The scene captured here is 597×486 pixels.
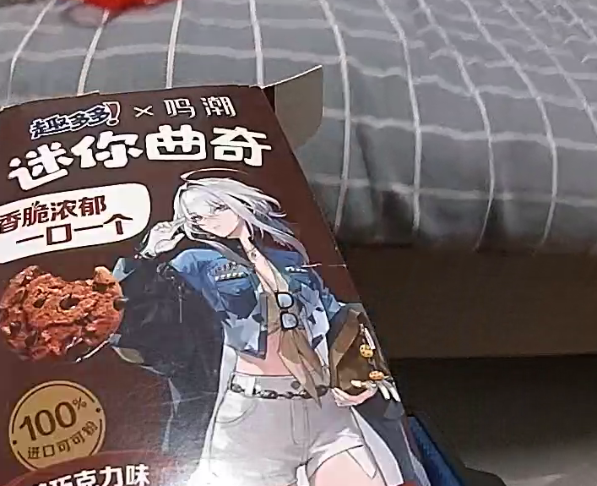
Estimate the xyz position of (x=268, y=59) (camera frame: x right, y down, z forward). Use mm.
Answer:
(-14, -104, 284)

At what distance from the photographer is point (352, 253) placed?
1.148 ft

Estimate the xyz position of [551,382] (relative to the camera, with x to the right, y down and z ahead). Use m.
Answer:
(0.437, 0.221, 0.785)

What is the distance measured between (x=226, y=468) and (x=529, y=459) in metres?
0.778

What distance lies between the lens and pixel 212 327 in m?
0.105

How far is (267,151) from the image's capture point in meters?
0.147

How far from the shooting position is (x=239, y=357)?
0.102 metres

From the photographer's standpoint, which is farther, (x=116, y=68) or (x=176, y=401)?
(x=116, y=68)

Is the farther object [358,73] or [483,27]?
[483,27]

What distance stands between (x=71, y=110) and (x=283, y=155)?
0.068 m

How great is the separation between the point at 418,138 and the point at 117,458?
0.251 metres

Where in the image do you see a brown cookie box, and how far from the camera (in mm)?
(187,353), 100 mm

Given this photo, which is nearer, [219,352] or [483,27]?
[219,352]

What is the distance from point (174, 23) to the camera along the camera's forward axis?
0.961ft

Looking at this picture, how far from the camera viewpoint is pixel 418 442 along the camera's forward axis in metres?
0.100

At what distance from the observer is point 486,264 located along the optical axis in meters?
0.372

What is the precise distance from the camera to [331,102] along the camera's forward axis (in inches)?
11.13

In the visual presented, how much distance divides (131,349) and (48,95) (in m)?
0.217
